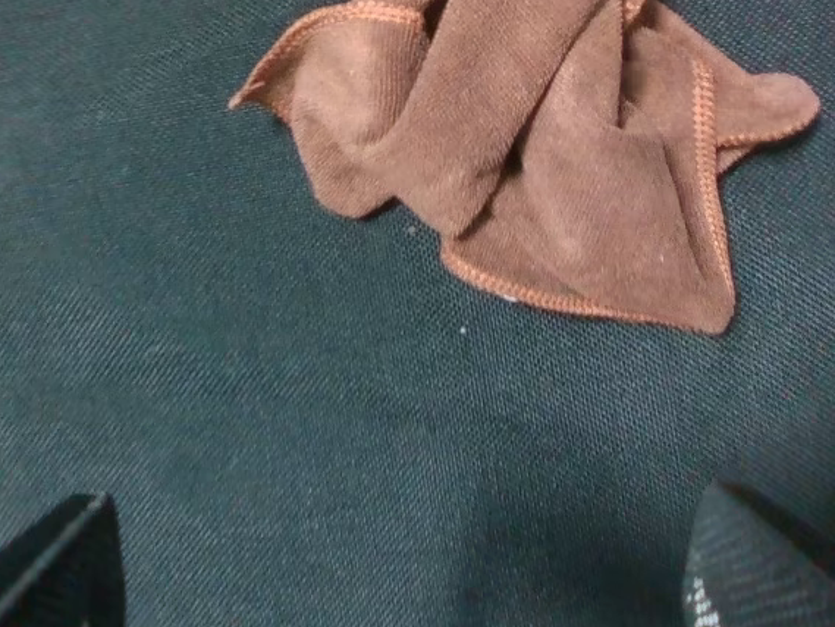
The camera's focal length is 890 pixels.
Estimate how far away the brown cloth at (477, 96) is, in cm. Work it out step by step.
Actual span ≈ 14.2 cm
Endpoints: (297, 20), (719, 198)
Apparent span = sqrt((719 - 297)^2 + (198 - 20)^2) = 458 px
Distance from the camera = focal length * actual span / apparent span = 890 * 14.2 / 458 = 27.6 cm
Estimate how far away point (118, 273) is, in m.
0.315
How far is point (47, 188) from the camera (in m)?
0.316
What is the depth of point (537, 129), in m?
0.254
